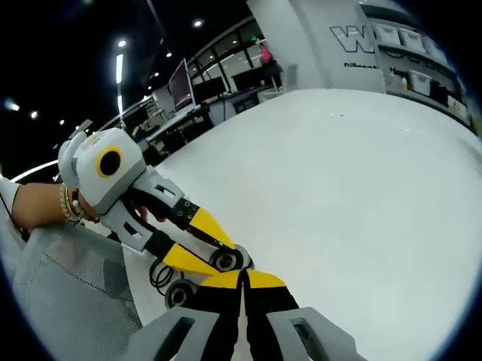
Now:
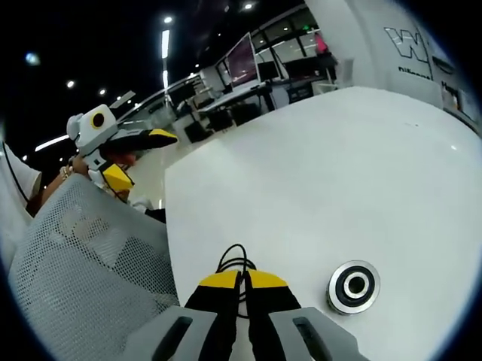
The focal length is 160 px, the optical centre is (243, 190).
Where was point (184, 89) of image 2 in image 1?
[138, 113]
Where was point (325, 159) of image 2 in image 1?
[236, 172]
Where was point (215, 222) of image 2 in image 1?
hidden
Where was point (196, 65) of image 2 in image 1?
[149, 88]
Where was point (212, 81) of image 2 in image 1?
[164, 103]
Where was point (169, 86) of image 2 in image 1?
[124, 111]
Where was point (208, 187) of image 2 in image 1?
hidden
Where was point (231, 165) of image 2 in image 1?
hidden
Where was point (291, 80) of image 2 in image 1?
[238, 93]
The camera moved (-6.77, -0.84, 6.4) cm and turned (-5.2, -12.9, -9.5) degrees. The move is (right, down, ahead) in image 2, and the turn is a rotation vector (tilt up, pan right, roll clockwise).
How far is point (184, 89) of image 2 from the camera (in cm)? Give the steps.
Same point in image 1: (138, 113)
Lens distortion: too large to triangulate
Depth by eye ~ 282.4 cm
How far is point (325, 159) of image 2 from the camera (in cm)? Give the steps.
Same point in image 1: (236, 172)
Lens distortion: too large to triangulate
Depth by eye ~ 22.1 cm
